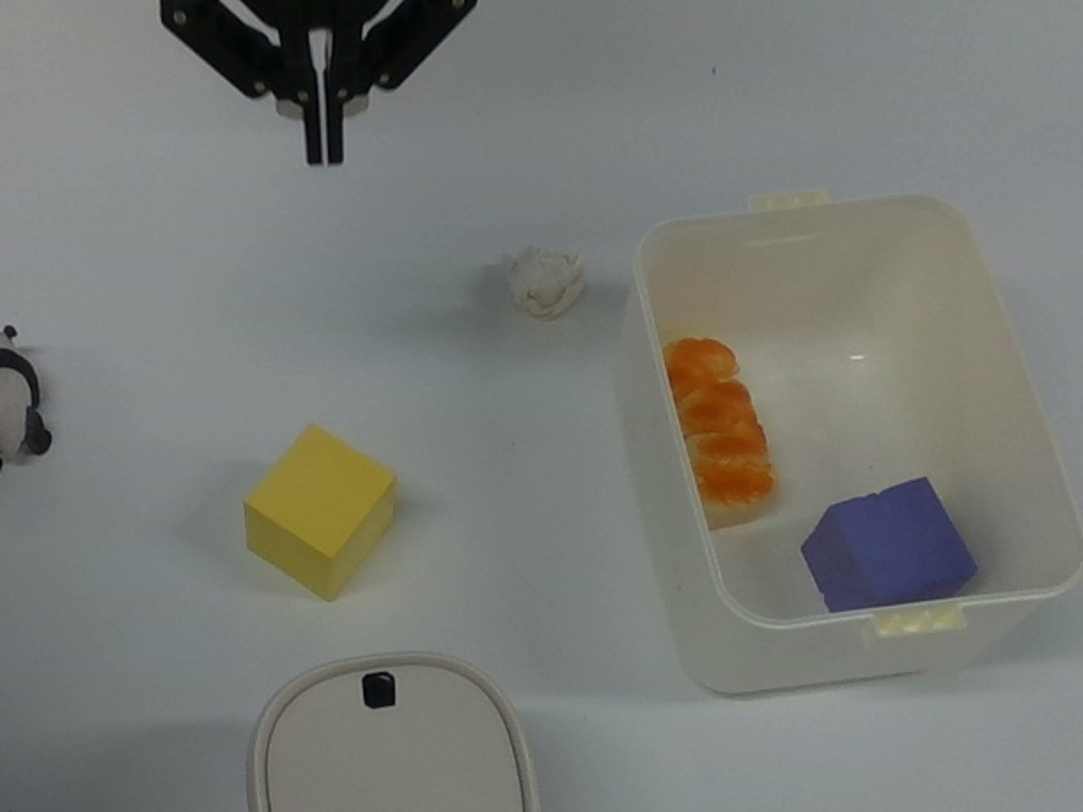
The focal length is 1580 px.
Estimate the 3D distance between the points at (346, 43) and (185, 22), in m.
0.065
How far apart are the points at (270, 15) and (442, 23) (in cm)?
7.0
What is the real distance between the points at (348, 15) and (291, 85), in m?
0.047
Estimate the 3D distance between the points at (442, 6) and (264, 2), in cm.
7.1
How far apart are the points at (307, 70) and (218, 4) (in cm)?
4.6
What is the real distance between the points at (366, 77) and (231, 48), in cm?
6.0
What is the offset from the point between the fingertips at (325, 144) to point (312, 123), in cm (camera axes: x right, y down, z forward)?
-0.5, -0.2, -2.7
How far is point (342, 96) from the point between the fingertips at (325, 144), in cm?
4.2
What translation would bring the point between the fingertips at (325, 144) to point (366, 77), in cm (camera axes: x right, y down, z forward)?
1.8, -1.7, -4.2
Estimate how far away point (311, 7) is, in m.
0.630
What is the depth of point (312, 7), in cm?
63.0
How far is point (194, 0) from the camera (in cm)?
63.0
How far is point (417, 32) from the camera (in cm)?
64.2
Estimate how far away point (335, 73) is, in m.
0.658
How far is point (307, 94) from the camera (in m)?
0.667
